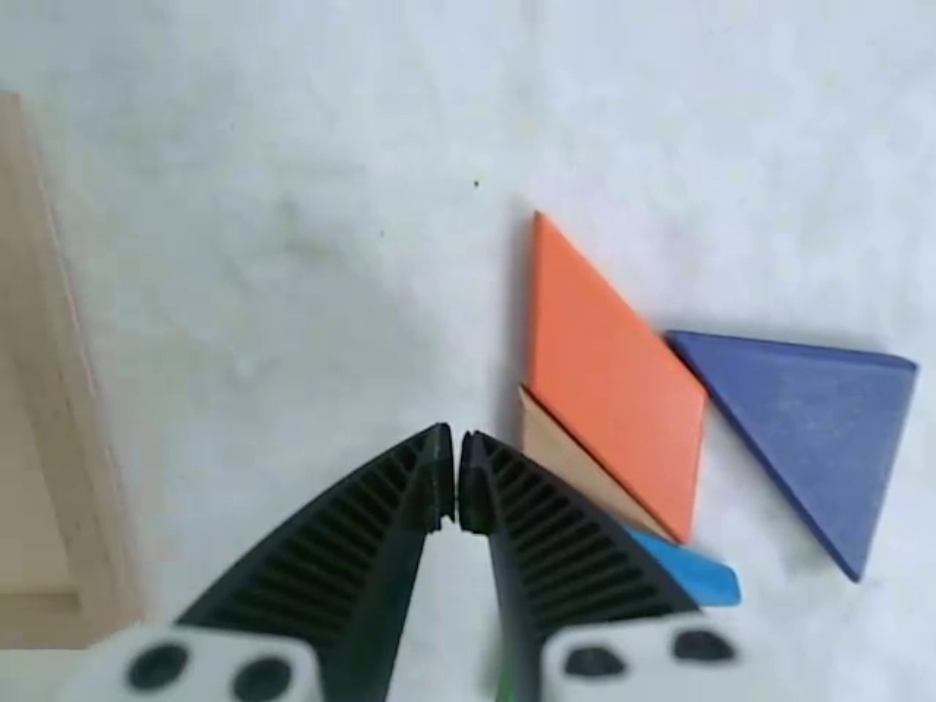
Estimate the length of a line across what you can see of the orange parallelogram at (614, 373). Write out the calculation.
Real size ≈ 2.6 cm
Edges: (560, 424), (656, 335)
Apparent size = sqrt((656 - 560)^2 + (424 - 335)^2) = 131 px
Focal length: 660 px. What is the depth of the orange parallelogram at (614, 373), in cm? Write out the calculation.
Depth = focal length * real size / apparent size = 660 * 2.6 / 131 = 13.1 cm
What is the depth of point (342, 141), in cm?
12.5
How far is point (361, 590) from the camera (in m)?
0.088
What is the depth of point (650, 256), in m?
0.129
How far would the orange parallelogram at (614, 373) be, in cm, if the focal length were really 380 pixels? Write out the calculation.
Depth = focal length * real size / apparent size = 380 * 2.6 / 131 = 7.5 cm
